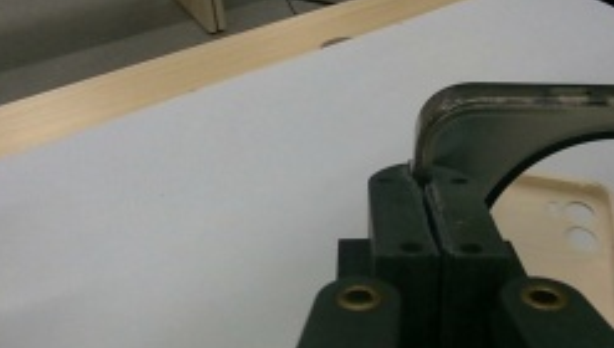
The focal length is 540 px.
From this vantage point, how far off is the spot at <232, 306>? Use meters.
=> 0.282 m
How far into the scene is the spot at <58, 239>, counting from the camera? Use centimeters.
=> 32.3 cm
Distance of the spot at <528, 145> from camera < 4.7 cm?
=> No
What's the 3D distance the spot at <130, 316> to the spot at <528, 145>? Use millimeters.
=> 238 mm
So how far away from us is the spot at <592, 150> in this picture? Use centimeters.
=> 35.3 cm
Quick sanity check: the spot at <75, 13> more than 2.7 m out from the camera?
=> No
